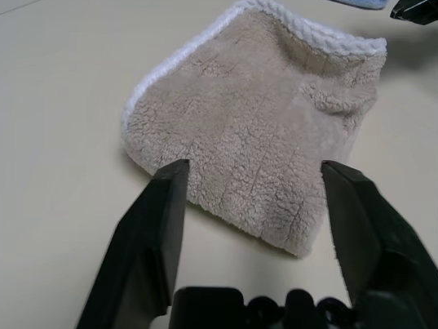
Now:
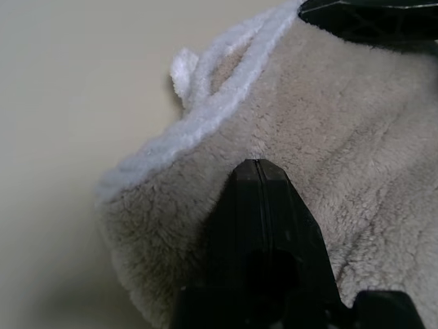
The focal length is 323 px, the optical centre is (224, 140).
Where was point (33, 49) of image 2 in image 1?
[59, 92]
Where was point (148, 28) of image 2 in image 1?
[134, 72]
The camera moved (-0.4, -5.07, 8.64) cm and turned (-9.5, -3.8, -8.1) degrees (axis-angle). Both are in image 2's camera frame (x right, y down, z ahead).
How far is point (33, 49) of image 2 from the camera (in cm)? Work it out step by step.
Match in image 1: (59, 92)
Lens distortion: small
Corrected for the turn = (59, 92) rotated by (9.5, 3.8, 8.1) degrees = (91, 16)
Disparity in x = 91 - 33 = 58 px
Pixels from centre = 91 - 224 = -133 px
Depth = (focal length * move right - pixels from centre * move ahead) / disparity = (323 * (-0.4) - (-133) * 8.64) / 58 = (-129.2 - (-1149.12)) / 58 = 1019.92 / 58 = 17.6 cm
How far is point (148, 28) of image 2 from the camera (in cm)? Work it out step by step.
Match in image 1: (134, 72)
Lens distortion: small
Corrected for the turn = (134, 72) rotated by (9.5, 3.8, 8.1) degrees = (167, 4)
Disparity in y = 4 - 28 = -24 px
Pixels from centre = 4 - 140 = -136 px
Depth = (focal length * move down - pixels from centre * move ahead) / disparity = (323 * (-5.07) - (-136) * 8.64) / (-24) = (-1637.61 - (-1175.04)) / (-24) = -462.57 / (-24) = 19.3 cm
